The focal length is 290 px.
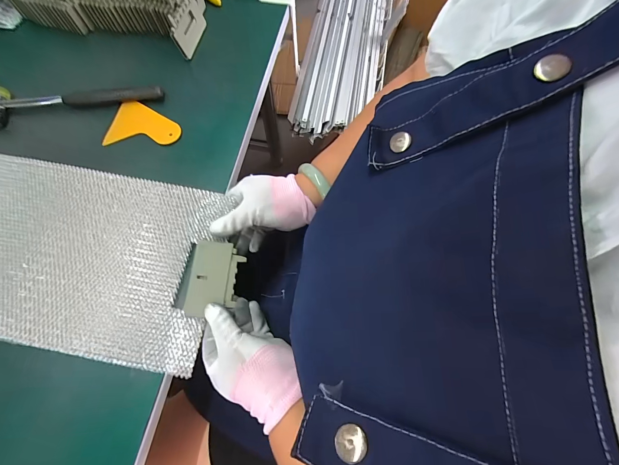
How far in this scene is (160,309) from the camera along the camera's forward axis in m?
0.321

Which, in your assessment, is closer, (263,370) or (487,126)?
(487,126)

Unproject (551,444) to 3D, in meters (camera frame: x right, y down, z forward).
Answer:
(0.089, 0.078, 0.109)

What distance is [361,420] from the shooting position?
0.136 m

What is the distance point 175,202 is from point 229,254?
8.9cm

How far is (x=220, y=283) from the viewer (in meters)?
0.332

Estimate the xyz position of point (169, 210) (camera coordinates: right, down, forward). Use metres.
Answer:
(-0.164, -0.026, 0.345)

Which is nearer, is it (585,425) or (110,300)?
(585,425)

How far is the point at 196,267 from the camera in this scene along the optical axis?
0.333 meters

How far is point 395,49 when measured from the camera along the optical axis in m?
0.876

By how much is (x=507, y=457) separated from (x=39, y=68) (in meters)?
0.698

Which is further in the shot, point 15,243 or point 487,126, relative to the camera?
point 15,243

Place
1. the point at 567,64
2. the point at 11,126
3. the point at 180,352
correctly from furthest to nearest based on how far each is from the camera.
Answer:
1. the point at 11,126
2. the point at 180,352
3. the point at 567,64

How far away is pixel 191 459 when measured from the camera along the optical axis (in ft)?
1.350

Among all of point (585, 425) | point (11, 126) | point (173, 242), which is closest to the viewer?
point (585, 425)

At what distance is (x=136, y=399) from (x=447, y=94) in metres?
0.391

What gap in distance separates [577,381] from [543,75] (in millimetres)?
138

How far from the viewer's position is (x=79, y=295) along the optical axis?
0.325m

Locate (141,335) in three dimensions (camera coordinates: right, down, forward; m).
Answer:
(-0.178, 0.109, 0.312)

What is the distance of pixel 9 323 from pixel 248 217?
273 mm

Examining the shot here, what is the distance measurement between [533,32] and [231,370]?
329mm

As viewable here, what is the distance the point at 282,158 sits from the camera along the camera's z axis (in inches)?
46.99

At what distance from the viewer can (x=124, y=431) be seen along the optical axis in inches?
11.72
